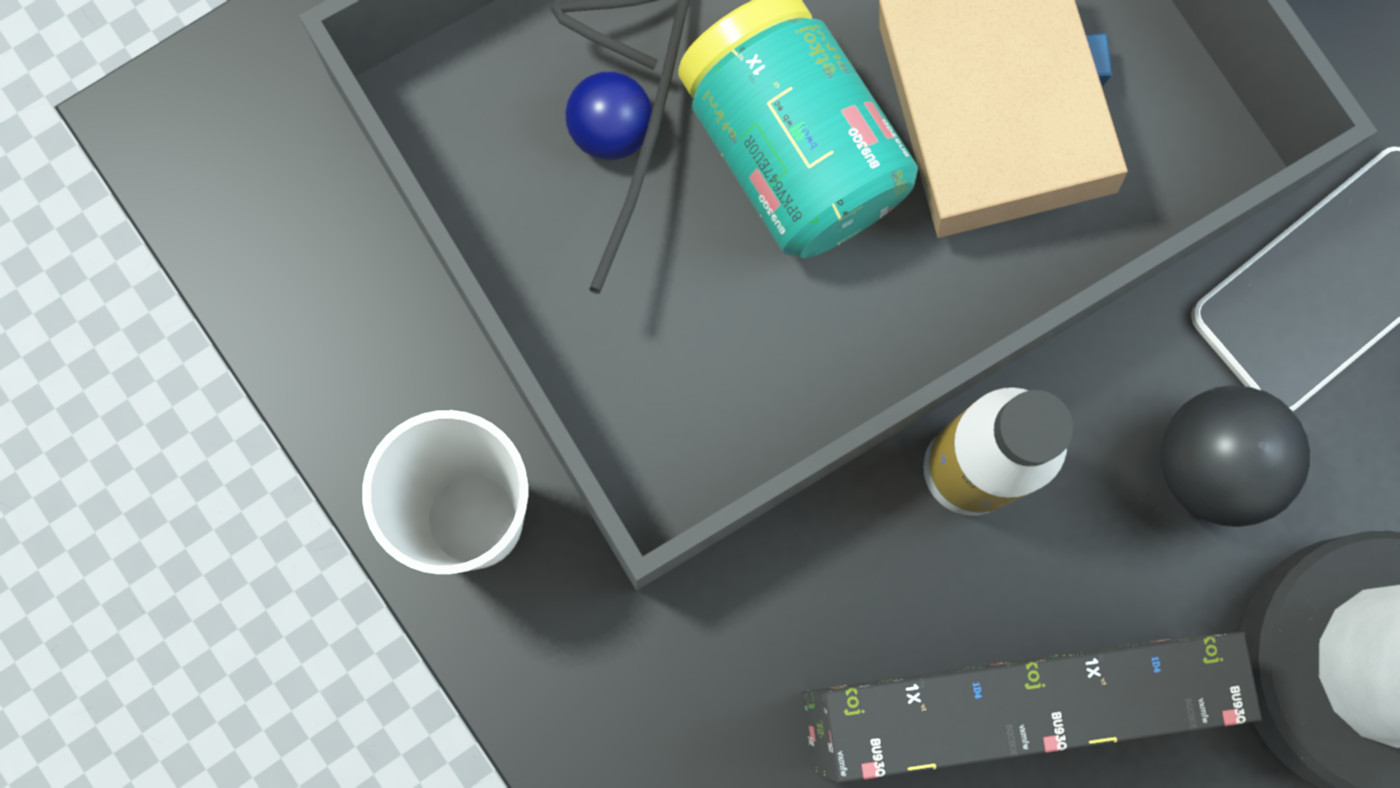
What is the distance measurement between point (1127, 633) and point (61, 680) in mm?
1035

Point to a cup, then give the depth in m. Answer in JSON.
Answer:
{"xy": [446, 493], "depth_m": 0.754}

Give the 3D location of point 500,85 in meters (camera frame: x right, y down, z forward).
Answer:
(-0.100, -0.155, 0.794)

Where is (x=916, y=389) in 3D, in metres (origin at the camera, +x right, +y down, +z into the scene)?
(0.106, -0.002, 0.774)

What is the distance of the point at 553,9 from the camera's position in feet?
2.492

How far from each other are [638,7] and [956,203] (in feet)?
0.646

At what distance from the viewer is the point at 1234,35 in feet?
2.565

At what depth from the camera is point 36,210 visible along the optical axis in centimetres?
150.0

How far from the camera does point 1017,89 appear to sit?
748 millimetres

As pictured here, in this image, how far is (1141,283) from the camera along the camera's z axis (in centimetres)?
78.7

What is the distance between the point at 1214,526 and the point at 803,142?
0.908 ft

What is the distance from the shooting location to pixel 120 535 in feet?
4.750

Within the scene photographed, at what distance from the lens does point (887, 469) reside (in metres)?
0.769

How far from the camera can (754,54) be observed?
0.723m

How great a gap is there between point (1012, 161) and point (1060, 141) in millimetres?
24

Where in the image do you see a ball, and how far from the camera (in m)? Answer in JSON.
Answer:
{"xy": [1235, 456], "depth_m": 0.712}

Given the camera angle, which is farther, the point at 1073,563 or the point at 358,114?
the point at 1073,563

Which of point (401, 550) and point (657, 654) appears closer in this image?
point (401, 550)
